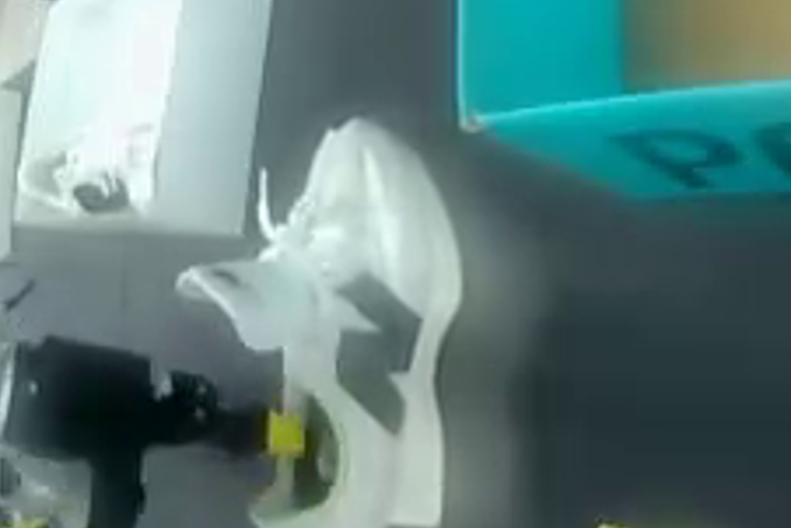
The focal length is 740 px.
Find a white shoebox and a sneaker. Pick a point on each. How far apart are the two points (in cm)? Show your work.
White shoebox: at (134, 89), depth ≈ 71.2 cm
Sneaker: at (351, 288), depth ≈ 45.5 cm
Difference in the image plane ≈ 28.6 cm
Depth difference = 71.2 − 45.5 = 25.7 cm
Distance = √(difference in the image plane² + depth difference²) = √(28.6² + 25.7²) = 38.5 cm
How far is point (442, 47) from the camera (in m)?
0.510
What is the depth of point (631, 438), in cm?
37.9
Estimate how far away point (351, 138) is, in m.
0.493
